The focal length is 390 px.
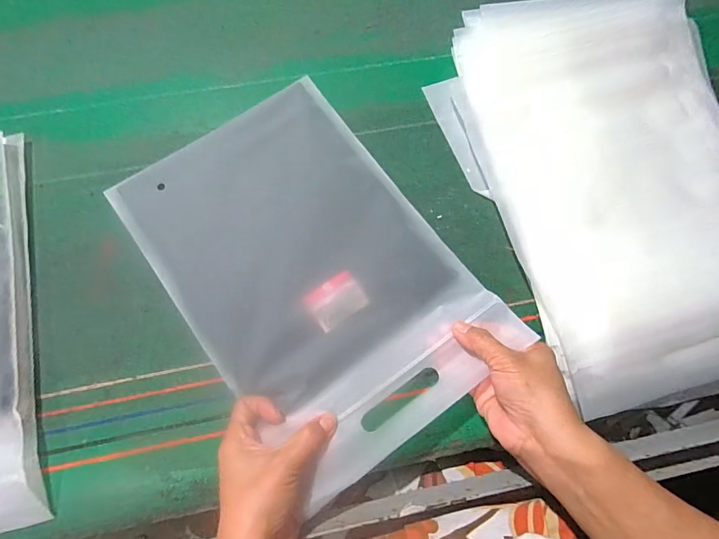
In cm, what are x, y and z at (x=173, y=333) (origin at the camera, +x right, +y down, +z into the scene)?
(-17.6, 6.0, 37.0)

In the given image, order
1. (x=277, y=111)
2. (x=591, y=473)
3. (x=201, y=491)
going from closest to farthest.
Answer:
(x=591, y=473)
(x=201, y=491)
(x=277, y=111)

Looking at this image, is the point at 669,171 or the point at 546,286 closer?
the point at 546,286

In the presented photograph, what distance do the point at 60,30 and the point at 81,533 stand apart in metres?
0.533

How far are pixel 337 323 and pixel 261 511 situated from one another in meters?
0.155

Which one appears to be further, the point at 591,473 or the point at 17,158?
the point at 17,158

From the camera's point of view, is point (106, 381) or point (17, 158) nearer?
point (106, 381)

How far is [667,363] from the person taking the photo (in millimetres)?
353

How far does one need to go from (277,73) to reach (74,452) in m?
0.428

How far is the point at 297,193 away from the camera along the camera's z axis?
1.268ft

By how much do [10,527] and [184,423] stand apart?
149 millimetres

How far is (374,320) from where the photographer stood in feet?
1.187

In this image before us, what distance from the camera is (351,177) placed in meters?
0.392

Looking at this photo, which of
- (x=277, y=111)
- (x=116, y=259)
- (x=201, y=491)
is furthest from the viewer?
(x=277, y=111)

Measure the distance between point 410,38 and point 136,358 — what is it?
0.456 m

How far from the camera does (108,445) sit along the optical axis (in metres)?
0.345

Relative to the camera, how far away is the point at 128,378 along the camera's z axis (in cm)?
36.3

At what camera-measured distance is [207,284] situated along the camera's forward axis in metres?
0.364

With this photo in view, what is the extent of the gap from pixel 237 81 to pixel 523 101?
1.059 ft

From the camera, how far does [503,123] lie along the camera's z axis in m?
0.415

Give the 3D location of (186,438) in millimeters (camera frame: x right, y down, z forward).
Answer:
(-156, 153, 353)

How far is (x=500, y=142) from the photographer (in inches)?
16.14

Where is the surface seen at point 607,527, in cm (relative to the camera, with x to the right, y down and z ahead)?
(16.7, 17.4, 26.1)
